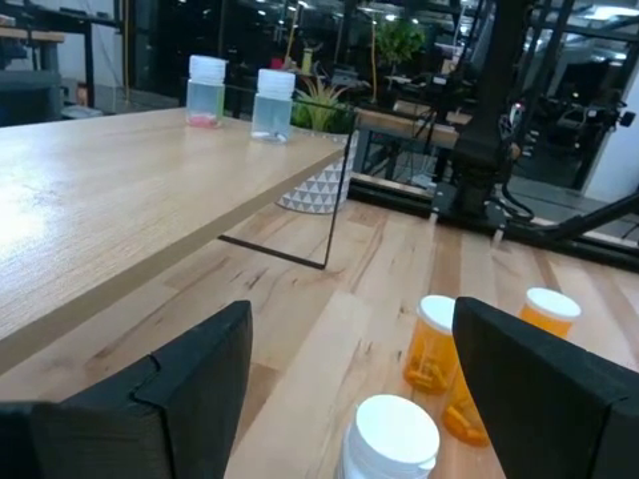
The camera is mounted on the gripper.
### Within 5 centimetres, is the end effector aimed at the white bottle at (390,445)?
No.

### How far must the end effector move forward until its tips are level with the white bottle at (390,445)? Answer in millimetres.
47 millimetres.

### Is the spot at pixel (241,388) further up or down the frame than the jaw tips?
Down.

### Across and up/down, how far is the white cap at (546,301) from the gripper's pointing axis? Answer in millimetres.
193 millimetres right, then 119 millimetres down.

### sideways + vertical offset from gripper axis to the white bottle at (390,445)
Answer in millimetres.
23 millimetres right, then 88 millimetres down.

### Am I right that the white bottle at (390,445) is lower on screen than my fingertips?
Yes.

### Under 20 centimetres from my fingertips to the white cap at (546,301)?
No.

